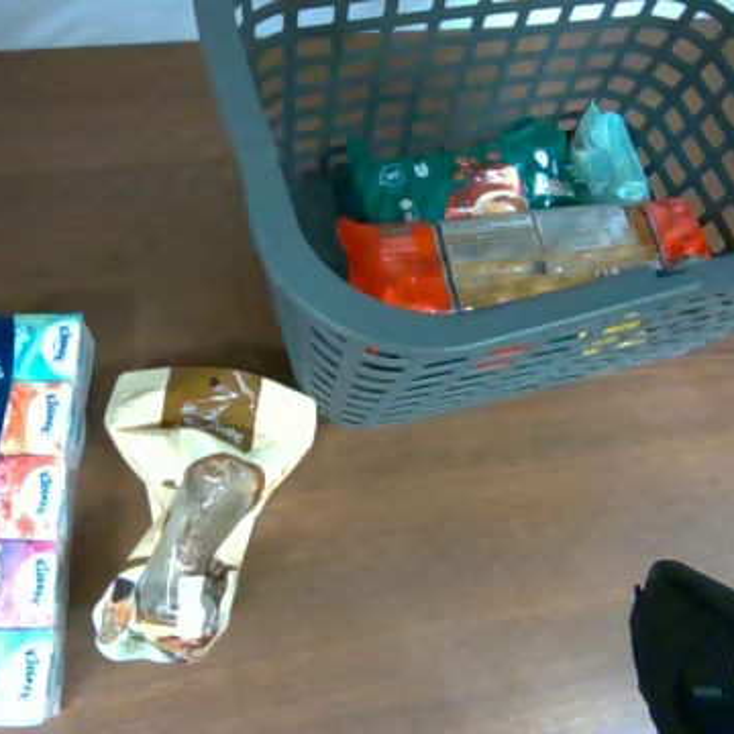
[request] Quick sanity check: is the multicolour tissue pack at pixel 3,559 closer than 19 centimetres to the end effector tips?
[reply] Nope
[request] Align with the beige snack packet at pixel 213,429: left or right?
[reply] left
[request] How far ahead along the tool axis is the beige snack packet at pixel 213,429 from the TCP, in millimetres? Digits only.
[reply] 330
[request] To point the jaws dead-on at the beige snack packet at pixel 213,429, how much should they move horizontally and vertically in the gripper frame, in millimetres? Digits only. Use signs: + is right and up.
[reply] [-72, -172]
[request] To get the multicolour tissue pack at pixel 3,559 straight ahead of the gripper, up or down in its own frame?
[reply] down
